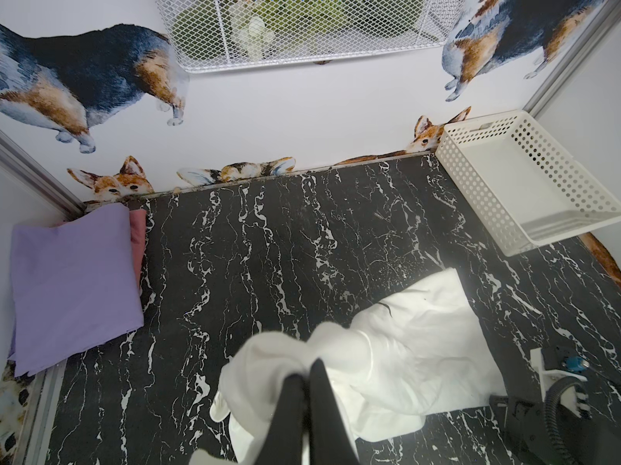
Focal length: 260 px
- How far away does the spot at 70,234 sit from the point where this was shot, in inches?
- 20.1 inches
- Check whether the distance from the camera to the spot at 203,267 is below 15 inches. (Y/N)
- N
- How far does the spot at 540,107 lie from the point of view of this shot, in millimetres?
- 672 millimetres
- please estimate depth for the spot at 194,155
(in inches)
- 23.1 inches
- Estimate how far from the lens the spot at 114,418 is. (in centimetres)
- 42.8 centimetres
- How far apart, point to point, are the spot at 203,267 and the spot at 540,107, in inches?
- 35.8 inches
